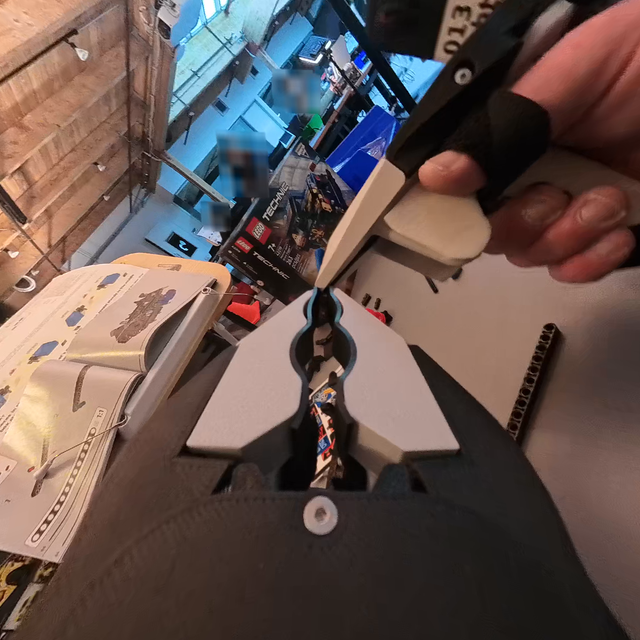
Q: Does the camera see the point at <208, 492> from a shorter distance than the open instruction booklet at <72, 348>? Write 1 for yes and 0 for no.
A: 1
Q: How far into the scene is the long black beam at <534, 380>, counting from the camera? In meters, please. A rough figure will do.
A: approx. 0.17 m
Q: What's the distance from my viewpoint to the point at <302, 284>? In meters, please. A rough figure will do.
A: approx. 0.40 m
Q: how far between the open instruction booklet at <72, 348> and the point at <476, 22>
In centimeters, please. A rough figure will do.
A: approx. 48 cm
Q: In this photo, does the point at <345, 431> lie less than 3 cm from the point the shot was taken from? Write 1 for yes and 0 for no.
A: 0
